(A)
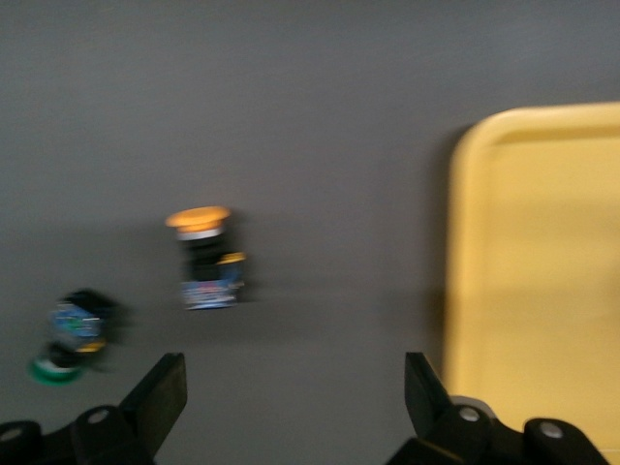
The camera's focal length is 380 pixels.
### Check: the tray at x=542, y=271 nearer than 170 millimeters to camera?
No

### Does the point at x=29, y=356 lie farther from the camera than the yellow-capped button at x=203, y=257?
Yes

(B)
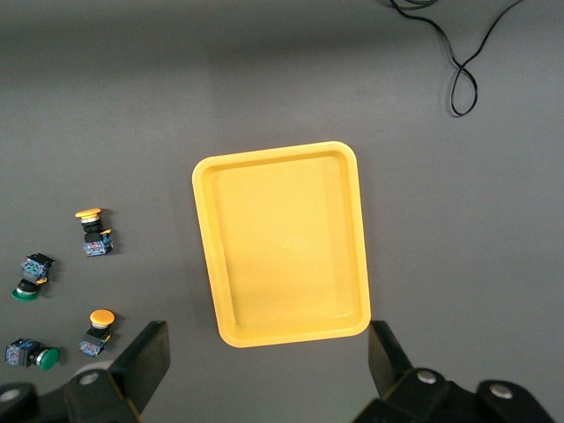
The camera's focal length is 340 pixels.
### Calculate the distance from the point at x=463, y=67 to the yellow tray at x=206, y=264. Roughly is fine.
525 millimeters

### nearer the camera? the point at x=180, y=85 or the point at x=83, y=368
The point at x=180, y=85

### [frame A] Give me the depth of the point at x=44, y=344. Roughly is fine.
347 millimeters

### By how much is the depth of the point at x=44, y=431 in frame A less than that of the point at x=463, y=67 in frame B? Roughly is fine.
163 millimeters

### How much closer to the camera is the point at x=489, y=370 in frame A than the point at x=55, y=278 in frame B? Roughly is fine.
292 millimeters

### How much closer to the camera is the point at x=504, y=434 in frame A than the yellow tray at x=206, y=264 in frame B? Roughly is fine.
473 millimeters

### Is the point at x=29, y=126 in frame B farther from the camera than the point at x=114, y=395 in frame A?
Yes

